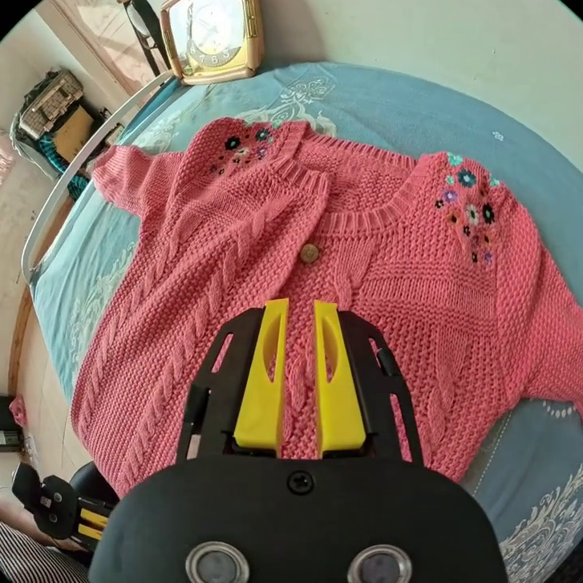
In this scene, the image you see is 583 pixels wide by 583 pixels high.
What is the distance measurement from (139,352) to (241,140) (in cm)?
34.8

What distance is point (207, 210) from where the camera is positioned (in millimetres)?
285

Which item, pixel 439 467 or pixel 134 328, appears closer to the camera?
pixel 439 467

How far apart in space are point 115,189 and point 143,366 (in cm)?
39.5

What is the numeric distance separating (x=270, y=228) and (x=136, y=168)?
37.2 cm

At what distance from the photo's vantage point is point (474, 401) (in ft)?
0.51

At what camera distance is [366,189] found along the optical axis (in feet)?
0.82

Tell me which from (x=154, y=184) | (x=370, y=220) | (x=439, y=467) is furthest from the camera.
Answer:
(x=154, y=184)

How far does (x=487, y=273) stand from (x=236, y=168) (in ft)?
1.13

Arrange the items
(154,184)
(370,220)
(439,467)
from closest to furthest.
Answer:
1. (439,467)
2. (370,220)
3. (154,184)

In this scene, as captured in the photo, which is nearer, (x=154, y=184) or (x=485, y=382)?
(x=485, y=382)

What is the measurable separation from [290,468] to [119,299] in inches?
13.86

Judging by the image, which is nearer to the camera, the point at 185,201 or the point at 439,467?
the point at 439,467

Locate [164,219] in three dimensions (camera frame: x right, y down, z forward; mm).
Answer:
(-192, -111, 302)

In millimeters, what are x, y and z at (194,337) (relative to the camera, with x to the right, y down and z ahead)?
(-109, 50, 234)

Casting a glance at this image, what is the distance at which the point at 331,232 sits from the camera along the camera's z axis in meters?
0.24

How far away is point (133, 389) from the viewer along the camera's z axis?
235 millimetres

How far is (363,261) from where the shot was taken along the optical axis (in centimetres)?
21.9

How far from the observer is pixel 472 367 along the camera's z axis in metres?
0.17

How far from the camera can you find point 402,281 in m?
0.20

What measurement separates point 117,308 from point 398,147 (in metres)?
0.47

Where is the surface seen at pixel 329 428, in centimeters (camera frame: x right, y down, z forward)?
(1.1, 4.1, 5.9)

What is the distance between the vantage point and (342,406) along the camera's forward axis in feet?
0.21
